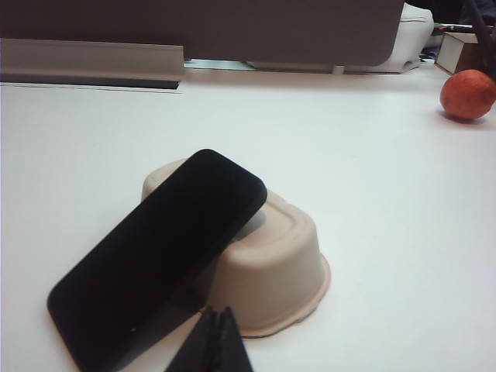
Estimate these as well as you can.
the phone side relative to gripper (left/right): left
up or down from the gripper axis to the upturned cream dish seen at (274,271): down
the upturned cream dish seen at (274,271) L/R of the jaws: right
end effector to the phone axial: 0.111 m
